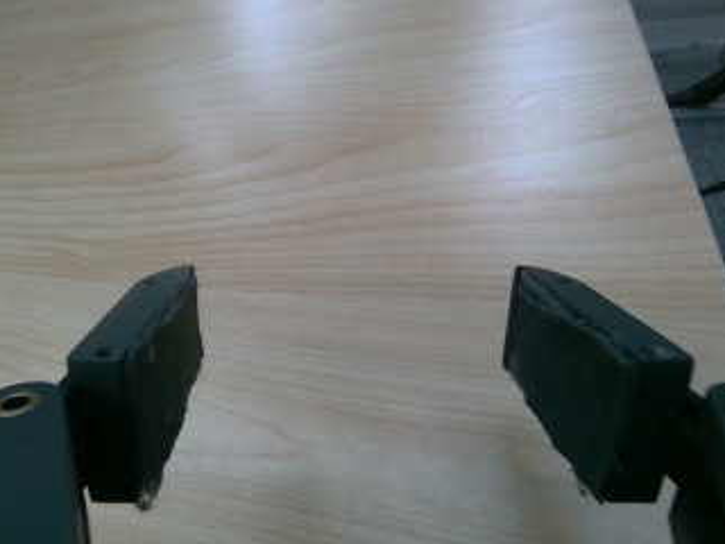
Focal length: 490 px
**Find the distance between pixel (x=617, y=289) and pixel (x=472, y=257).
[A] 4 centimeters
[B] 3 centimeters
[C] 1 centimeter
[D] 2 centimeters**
[A]

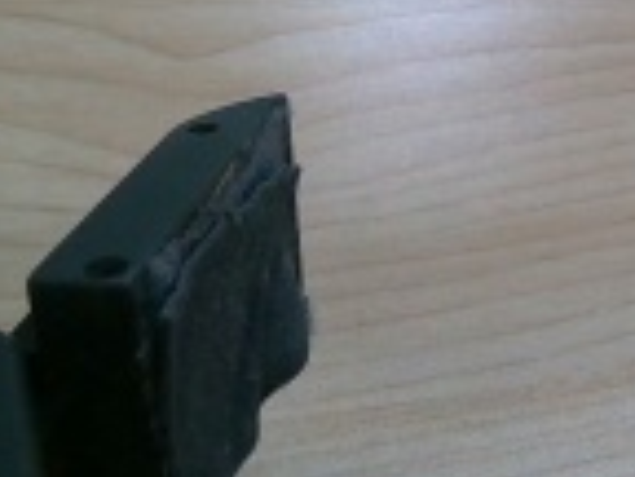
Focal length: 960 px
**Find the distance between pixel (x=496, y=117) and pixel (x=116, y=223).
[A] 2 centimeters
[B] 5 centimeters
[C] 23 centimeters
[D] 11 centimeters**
[D]

